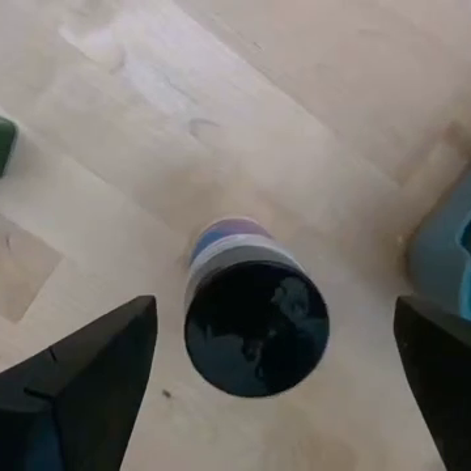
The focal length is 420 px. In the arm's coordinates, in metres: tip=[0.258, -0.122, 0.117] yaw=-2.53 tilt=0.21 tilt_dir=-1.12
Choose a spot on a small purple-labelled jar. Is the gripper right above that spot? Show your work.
Small purple-labelled jar: pixel (253, 314)
Going straight down, the gripper lands at: (272, 298)
Error right in the image ≈ -0.006 m
Error up in the image ≈ -0.005 m
Image right, in the arm's axes = (cos(yaw), sin(yaw)) = (cos(-2.53), sin(-2.53)) = (-0.819, -0.574)
Image up, in the arm's axes = (-sin(yaw), cos(yaw)) = (0.574, -0.819)
Move = error right × image right + error up × image up = -0.006 × (-0.819, -0.574) + (-0.005) × (0.574, -0.819) = (0.002, 0.008) m
Goal = tip + move = (0.258, -0.122) + (0.002, 0.008) = (0.260, -0.114) m
Length of the move = √(0.002² + 0.008²) = 0.008 m
Lined up (within 0.02 m)? 0.008 < 0.02, so yes
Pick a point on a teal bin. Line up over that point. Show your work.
Teal bin: pixel (445, 257)
Going straight down, the gripper lands at: (272, 298)
Error right in the image ≈ 0.087 m
Error up in the image ≈ -0.002 m
Image right, in the arm's axes = (cos(yaw), sin(yaw)) = (cos(-2.53), sin(-2.53)) = (-0.819, -0.574)
Image up, in the arm's axes = (-sin(yaw), cos(yaw)) = (0.574, -0.819)
Move = error right × image right + error up × image up = 0.087 × (-0.819, -0.574) + (-0.002) × (0.574, -0.819) = (-0.072, -0.048) m
Goal = tip + move = (0.258, -0.122) + (-0.072, -0.048) = (0.186, -0.170) m
Length of the move = √((-0.072)² + (-0.048)²) = 0.087 m
Lined up to begin with (within 0.02 m)? 0.087 ≥ 0.02, so no
